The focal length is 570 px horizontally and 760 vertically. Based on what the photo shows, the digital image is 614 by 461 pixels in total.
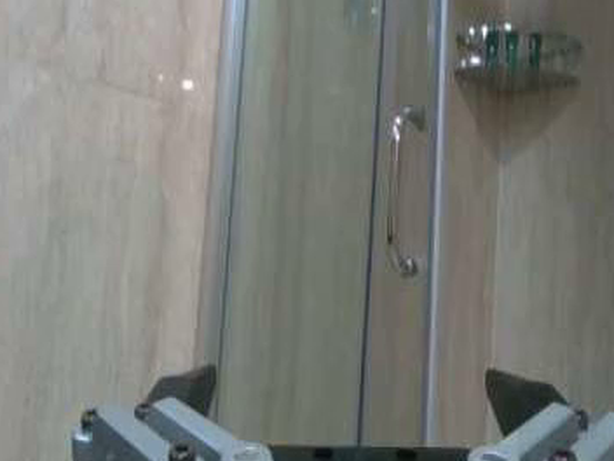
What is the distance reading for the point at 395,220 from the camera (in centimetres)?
68.5

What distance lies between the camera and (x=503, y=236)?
1518mm

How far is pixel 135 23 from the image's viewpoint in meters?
0.934

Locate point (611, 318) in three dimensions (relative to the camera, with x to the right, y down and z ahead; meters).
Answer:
(0.697, 0.150, 1.279)

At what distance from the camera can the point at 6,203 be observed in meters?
0.827

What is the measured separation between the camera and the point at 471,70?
145.3cm

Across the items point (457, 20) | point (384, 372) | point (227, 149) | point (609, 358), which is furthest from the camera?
point (457, 20)

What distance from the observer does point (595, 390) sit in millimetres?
1293

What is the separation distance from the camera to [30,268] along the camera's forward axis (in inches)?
33.35

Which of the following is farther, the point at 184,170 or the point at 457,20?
the point at 457,20

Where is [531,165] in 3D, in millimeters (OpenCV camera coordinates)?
(595, -132, 1477)

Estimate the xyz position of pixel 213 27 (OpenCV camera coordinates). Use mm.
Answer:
(-167, -277, 1019)

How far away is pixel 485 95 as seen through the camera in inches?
59.52

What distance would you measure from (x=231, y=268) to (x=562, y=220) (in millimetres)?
864

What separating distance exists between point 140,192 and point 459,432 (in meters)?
0.909

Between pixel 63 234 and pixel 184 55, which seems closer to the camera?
pixel 63 234

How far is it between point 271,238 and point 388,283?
1.305 feet

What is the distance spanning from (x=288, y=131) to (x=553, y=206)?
2.450 feet

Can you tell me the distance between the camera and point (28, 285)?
33.32 inches

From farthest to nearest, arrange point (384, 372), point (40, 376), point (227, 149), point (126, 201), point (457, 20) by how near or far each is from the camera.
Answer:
point (457, 20) → point (227, 149) → point (126, 201) → point (40, 376) → point (384, 372)

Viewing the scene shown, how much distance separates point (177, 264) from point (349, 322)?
38.2cm

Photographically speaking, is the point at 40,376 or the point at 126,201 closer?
the point at 40,376

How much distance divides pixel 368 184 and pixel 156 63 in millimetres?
440
